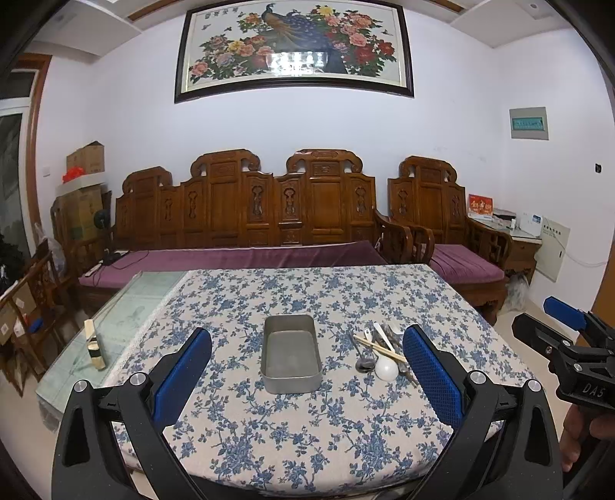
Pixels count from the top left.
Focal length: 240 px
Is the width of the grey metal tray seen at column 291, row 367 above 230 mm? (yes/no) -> No.
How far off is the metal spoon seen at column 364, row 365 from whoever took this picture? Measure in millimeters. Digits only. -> 477
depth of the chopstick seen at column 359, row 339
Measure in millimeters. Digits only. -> 565
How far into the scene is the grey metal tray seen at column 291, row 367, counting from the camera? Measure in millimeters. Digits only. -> 495
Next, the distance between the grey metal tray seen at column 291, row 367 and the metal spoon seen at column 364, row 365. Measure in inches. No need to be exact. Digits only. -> 6
